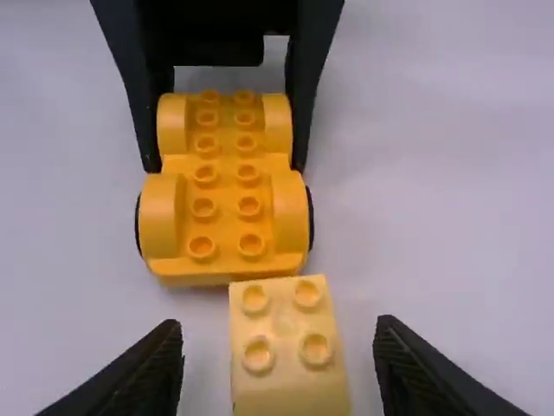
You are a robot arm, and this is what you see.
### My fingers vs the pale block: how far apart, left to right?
Roughly 0.2 centimetres to the right for the pale block.

